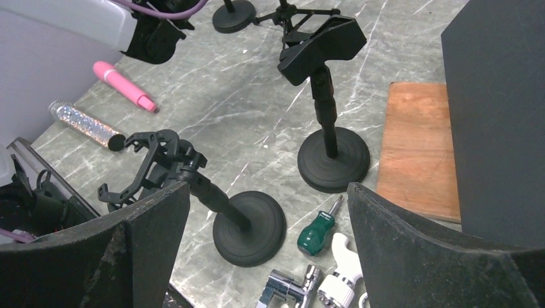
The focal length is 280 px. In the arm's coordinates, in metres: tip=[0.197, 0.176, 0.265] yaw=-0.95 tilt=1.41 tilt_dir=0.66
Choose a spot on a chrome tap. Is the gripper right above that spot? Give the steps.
Chrome tap: at (283, 288)
Spot straight below the gripper: (321, 264)
Error right in the image ≈ -0.047 m
Error up in the image ≈ -0.029 m
Image right, in the arm's axes = (cos(yaw), sin(yaw)) = (cos(-0.95), sin(-0.95)) = (0.582, -0.813)
Image up, in the arm's axes = (-sin(yaw), cos(yaw)) = (0.813, 0.582)
Move = error right · image right + error up · image up = -0.047 · (0.582, -0.813) + (-0.029) · (0.813, 0.582) = (-0.051, 0.021) m
New position = tip + move = (0.197, 0.176) + (-0.051, 0.021) = (0.146, 0.197) m
Distance to move = √((-0.051)² + 0.021²) = 0.055 m
Lined up (within 0.02 m)? 0.055 ≥ 0.02, so no
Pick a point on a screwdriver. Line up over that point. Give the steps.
Screwdriver: at (311, 240)
Spot straight below the gripper: (321, 264)
Error right in the image ≈ -0.008 m
Error up in the image ≈ 0.024 m
Image right, in the arm's axes = (cos(yaw), sin(yaw)) = (cos(-0.95), sin(-0.95)) = (0.582, -0.813)
Image up, in the arm's axes = (-sin(yaw), cos(yaw)) = (0.813, 0.582)
Move = error right · image right + error up · image up = -0.008 · (0.582, -0.813) + 0.024 · (0.813, 0.582) = (0.015, 0.020) m
New position = tip + move = (0.197, 0.176) + (0.015, 0.020) = (0.212, 0.196) m
Distance to move = √(0.015² + 0.020²) = 0.025 m
Lined up before moving (within 0.02 m)? 0.025 ≥ 0.02, so no
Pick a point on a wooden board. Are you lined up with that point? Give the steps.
Wooden board: at (417, 171)
Spot straight below the gripper: (321, 264)
Error right in the image ≈ 0.142 m
Error up in the image ≈ 0.114 m
Image right, in the arm's axes = (cos(yaw), sin(yaw)) = (cos(-0.95), sin(-0.95)) = (0.582, -0.813)
Image up, in the arm's axes = (-sin(yaw), cos(yaw)) = (0.813, 0.582)
Move = error right · image right + error up · image up = 0.142 · (0.582, -0.813) + 0.114 · (0.813, 0.582) = (0.175, -0.049) m
New position = tip + move = (0.197, 0.176) + (0.175, -0.049) = (0.372, 0.127) m
Distance to move = √(0.175² + (-0.049)²) = 0.182 m
Lined up (within 0.02 m)? 0.182 ≥ 0.02, so no
